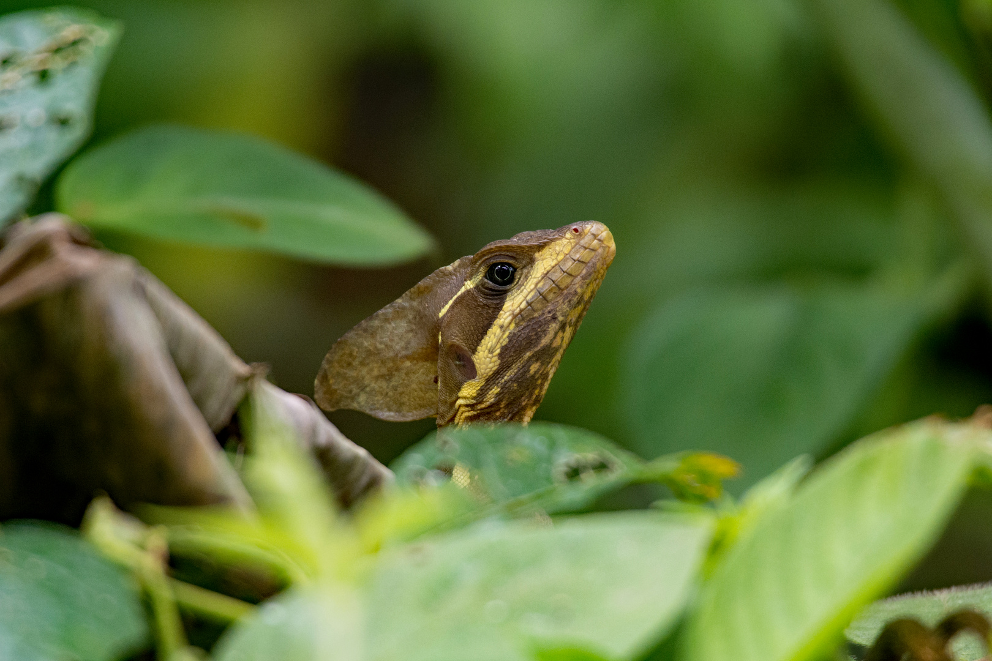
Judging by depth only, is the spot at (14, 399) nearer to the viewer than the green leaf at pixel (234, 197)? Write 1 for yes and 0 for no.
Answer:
1
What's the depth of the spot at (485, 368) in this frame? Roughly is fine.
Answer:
Maybe 413 millimetres.
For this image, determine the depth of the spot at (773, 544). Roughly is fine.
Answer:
It's 205 millimetres away.
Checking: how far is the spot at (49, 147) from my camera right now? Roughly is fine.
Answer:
249 millimetres.
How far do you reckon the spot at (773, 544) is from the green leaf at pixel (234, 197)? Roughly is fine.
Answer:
They're about 165 millimetres apart.
